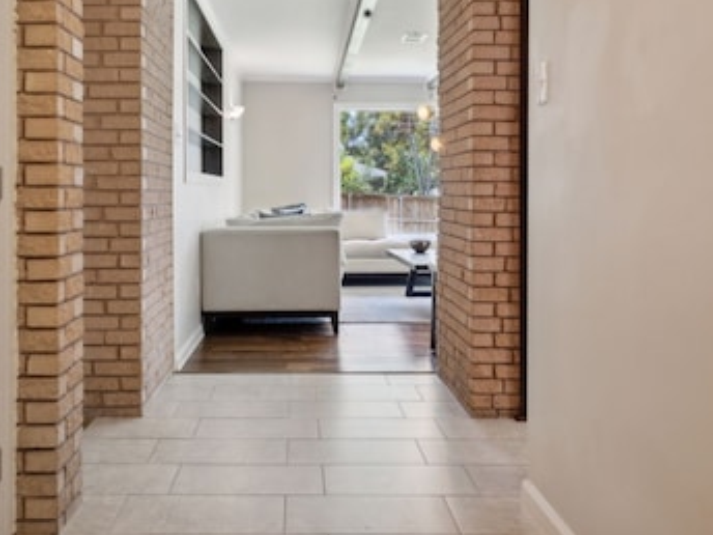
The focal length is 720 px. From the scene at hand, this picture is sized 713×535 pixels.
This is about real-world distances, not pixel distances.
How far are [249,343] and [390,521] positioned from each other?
2711 mm

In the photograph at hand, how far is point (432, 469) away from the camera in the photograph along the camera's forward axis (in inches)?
105

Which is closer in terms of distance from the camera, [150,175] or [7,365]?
[7,365]

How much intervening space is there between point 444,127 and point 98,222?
5.96 feet

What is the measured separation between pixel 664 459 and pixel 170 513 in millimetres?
1484

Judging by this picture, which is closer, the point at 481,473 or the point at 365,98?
the point at 481,473

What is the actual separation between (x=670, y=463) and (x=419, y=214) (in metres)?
7.87

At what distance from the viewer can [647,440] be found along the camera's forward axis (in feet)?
4.94

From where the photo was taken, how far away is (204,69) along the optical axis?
552 centimetres

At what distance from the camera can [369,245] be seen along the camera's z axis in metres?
7.73

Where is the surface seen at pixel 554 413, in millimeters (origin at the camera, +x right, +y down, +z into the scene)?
(556, 405, 2094)

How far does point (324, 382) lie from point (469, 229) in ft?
3.80

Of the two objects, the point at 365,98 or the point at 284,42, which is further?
the point at 365,98

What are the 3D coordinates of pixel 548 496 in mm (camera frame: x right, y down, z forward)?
(547, 649, 2154)

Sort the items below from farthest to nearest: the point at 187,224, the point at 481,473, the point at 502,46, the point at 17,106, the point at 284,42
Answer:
1. the point at 284,42
2. the point at 187,224
3. the point at 502,46
4. the point at 481,473
5. the point at 17,106

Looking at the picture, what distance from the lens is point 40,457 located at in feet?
6.69

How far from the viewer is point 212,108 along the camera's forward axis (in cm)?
607

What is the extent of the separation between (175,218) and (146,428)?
1378mm

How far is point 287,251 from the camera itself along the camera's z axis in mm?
5081

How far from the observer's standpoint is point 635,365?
155 centimetres

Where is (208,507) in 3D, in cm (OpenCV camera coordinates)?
(-47, 74, 232)

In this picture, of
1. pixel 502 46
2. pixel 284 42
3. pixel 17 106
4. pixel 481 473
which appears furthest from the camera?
pixel 284 42

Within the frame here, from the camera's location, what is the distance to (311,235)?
511 centimetres
